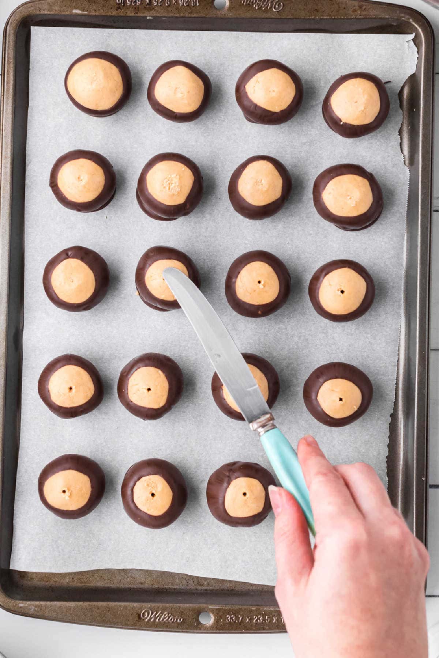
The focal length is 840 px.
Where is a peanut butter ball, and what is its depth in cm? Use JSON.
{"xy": [347, 197], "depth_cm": 48.1}
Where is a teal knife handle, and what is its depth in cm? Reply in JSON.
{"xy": [288, 470], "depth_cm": 38.4}
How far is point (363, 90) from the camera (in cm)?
48.1
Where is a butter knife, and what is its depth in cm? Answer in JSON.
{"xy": [240, 385], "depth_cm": 43.1}
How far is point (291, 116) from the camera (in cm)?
49.5
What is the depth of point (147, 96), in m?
0.502
